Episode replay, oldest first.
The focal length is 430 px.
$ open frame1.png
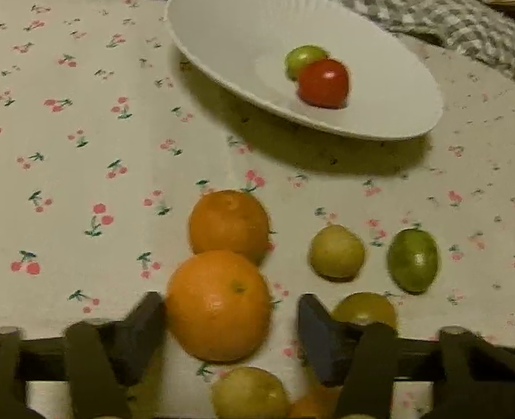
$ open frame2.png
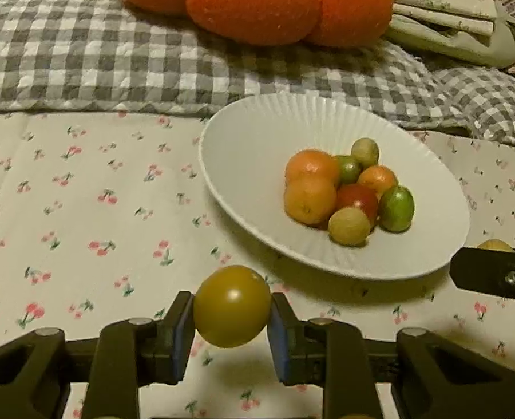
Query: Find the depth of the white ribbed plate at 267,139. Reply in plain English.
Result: I'd estimate 352 mm.
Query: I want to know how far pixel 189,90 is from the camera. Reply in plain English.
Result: Approximately 380 mm.
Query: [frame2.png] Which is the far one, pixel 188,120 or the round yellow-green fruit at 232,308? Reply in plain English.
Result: Pixel 188,120 is further away.
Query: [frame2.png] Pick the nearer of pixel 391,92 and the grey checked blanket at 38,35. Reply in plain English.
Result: The grey checked blanket at 38,35 sits closer.
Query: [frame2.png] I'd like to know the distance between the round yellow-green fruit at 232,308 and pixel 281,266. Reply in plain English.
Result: Approximately 143 mm.
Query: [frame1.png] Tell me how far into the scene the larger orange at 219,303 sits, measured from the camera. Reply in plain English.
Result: Approximately 147 mm.
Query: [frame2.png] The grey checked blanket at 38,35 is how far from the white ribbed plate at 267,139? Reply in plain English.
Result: Around 245 mm, point to point.
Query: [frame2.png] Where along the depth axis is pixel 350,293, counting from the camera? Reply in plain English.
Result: The depth is 275 mm.
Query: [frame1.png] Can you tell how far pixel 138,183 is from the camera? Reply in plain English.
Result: That's 210 mm.
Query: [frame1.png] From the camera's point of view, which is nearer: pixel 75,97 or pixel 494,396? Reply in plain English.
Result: Pixel 494,396 sits closer.
